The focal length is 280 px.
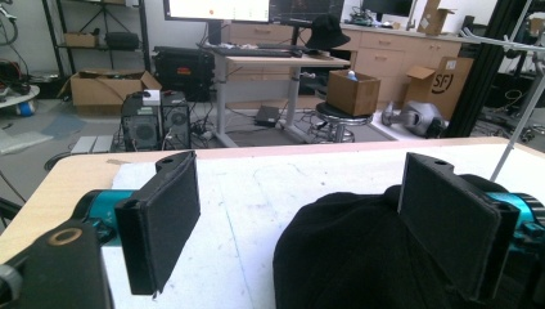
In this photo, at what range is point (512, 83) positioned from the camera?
320.0 centimetres

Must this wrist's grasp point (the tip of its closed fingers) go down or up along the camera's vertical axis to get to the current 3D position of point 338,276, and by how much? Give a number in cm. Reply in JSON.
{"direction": "down", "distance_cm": 6.5}

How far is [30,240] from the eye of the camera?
0.286 metres

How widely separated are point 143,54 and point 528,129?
411.7 centimetres

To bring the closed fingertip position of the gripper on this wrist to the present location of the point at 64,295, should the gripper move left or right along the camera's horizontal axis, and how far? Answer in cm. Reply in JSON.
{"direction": "left", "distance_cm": 4.3}

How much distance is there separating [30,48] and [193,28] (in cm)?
141.4

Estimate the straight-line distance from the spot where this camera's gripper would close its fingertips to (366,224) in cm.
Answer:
9.0

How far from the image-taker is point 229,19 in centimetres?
162.3

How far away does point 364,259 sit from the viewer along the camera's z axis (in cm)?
16.3

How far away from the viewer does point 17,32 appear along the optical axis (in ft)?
7.724

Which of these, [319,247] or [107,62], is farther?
[107,62]

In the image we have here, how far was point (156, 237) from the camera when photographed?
0.071 meters

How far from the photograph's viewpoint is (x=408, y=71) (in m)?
3.063

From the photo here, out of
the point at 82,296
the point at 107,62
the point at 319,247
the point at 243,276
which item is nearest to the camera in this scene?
the point at 82,296

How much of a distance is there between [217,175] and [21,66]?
3.019 meters

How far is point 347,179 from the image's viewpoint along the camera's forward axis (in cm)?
42.1

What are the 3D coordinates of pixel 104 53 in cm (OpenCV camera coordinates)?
(-160.7, -96.6, 264.8)

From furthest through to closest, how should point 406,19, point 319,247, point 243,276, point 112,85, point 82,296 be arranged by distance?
point 406,19, point 112,85, point 243,276, point 319,247, point 82,296

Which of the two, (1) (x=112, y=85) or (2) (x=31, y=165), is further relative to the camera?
(1) (x=112, y=85)

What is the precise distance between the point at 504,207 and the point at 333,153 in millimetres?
436

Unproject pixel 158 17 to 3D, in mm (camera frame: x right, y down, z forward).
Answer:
(-1104, -1327, 2686)

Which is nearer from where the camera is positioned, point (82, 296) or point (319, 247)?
point (82, 296)

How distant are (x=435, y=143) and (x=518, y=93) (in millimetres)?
3624

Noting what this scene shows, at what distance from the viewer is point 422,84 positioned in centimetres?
293.4

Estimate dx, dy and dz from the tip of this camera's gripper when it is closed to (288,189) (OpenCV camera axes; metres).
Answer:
(0.012, 0.041, 0.266)

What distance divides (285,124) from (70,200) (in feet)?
6.592

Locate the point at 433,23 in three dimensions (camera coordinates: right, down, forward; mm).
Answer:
(1720, -1394, 2954)
